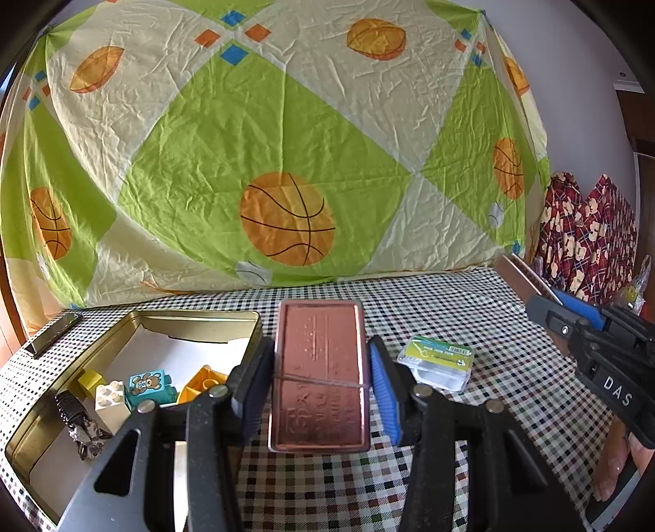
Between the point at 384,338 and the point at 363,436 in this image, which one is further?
the point at 384,338

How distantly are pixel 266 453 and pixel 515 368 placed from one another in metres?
0.276

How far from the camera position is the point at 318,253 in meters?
0.419

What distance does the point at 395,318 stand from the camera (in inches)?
13.56

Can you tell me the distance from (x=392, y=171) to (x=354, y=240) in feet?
0.469

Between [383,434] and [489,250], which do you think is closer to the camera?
[383,434]

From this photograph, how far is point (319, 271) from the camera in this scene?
1.446 ft

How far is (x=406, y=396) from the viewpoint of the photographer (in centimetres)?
7.4

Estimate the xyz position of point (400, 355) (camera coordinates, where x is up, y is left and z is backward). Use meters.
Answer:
(-0.076, -0.081, -0.233)

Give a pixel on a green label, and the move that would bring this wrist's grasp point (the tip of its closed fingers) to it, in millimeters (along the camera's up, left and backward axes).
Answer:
(440,359), offset (-44, -119, -87)

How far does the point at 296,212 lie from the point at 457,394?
337 millimetres

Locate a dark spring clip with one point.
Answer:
(76, 413)

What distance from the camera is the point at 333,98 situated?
33.4 cm

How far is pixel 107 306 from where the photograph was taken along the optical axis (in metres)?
0.380

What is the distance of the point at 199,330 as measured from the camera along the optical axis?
28.1 centimetres

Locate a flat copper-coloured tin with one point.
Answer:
(320, 377)

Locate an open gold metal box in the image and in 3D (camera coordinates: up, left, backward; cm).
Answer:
(246, 323), at (-5.0, 8.4, -27.2)

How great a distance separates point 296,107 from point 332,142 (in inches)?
3.28

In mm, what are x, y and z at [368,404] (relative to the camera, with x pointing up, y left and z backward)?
(-51, -20, -92)

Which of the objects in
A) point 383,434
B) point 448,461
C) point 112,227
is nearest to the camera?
point 448,461

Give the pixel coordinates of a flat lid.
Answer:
(51, 334)

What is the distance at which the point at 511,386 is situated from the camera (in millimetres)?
189
